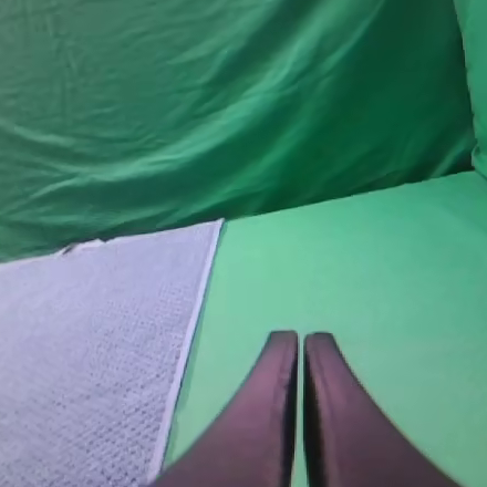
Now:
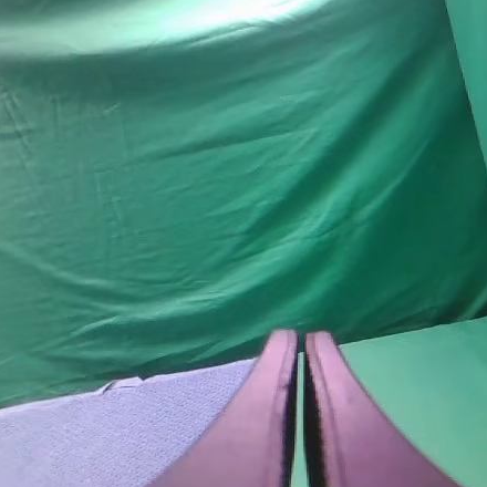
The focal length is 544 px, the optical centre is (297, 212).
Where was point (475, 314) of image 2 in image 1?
[441, 174]
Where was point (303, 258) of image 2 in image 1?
[267, 113]
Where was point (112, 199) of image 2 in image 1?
[65, 45]
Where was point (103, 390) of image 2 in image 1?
[62, 253]
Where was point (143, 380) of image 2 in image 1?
[104, 242]
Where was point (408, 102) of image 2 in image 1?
out of view
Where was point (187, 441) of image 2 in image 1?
[142, 279]
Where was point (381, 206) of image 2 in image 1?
[348, 55]
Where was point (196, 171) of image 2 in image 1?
[153, 13]
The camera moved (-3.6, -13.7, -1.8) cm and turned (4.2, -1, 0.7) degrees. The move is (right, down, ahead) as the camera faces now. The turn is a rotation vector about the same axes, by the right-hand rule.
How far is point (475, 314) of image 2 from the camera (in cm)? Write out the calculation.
Match in image 1: (441, 174)
Lens distortion: small
With the camera's turn undone = (441, 174) rotated by (-4.2, 1, -0.7) degrees = (451, 212)
Parallax in y = 212 - 314 = -102 px
Pixels from centre = 212 - 212 = 0 px
Depth = (focal length × move down - pixels from centre × move ahead) / parallax = (544 × (-13.7) - 0 × (-1.8)) / (-102) = (-7452.8 - 0) / (-102) = -7452.8 / (-102) = 73.1 cm
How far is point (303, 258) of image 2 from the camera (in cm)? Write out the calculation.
Match in image 1: (267, 113)
Lens distortion: small
With the camera's turn undone = (267, 113) rotated by (-4.2, 1, -0.7) degrees = (276, 154)
Parallax in y = 154 - 258 = -104 px
Pixels from centre = 154 - 212 = -58 px
Depth = (focal length × move down - pixels from centre × move ahead) / parallax = (544 × (-13.7) - (-58) × (-1.8)) / (-104) = (-7452.8 - 104.4) / (-104) = -7557.2 / (-104) = 72.7 cm
